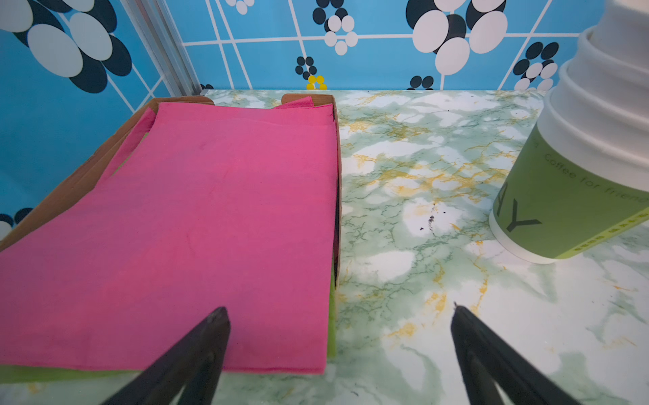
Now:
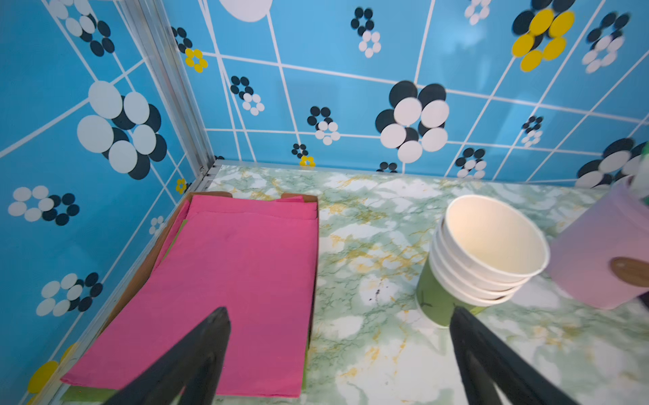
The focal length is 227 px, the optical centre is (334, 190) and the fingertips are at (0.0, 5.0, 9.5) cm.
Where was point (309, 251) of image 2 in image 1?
[327, 161]
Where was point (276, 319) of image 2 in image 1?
[278, 244]
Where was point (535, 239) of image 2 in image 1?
out of view
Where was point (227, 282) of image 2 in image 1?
[201, 198]
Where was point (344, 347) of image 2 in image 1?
[390, 294]
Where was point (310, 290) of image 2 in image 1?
[331, 208]
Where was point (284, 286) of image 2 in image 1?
[290, 202]
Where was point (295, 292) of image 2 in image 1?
[308, 210]
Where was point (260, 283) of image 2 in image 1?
[253, 199]
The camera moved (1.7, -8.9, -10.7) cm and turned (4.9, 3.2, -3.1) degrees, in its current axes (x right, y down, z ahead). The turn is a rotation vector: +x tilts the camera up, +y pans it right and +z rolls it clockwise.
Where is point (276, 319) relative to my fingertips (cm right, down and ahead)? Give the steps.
In image 1: (278, 244)
Lens distortion: small, but non-square pixels can throw off triangulation
Estimated depth ≈ 24.7 cm
Right of the camera ≈ -6.4 cm
Down from the camera ≈ 13.2 cm
From the fingertips = (right, down, depth) - fingertips = (-6.4, 13.2, 24.7) - (0.0, 5.0, 9.5) = (-6.4, 8.2, 15.2) cm
If I closed now, would that point be between the fingertips? no
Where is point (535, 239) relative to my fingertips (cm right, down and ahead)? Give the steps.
In image 1: out of view, so can't triangulate
Estimated depth ≈ 21.5 cm
Right of the camera ≈ 19.0 cm
Down from the camera ≈ 4.4 cm
From the fingertips = (right, down, depth) - fingertips = (19.0, 4.4, 21.5) - (0.0, 5.0, 9.5) = (19.0, -0.6, 12.0) cm
If I closed now, would that point be between the fingertips? no
